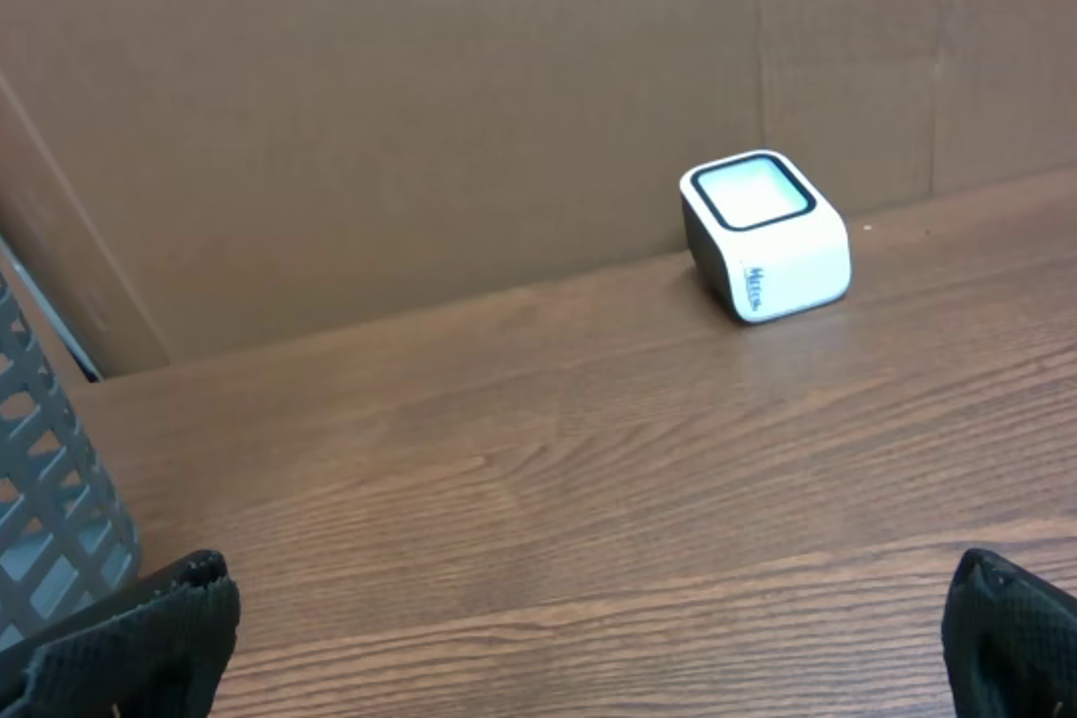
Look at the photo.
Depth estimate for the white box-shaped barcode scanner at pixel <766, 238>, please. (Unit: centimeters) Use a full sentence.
In camera coordinates, the white box-shaped barcode scanner at pixel <766, 238> has a depth of 44.7 centimeters.

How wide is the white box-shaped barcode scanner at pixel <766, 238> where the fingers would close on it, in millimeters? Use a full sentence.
The real width of the white box-shaped barcode scanner at pixel <766, 238> is roughly 106 millimeters.

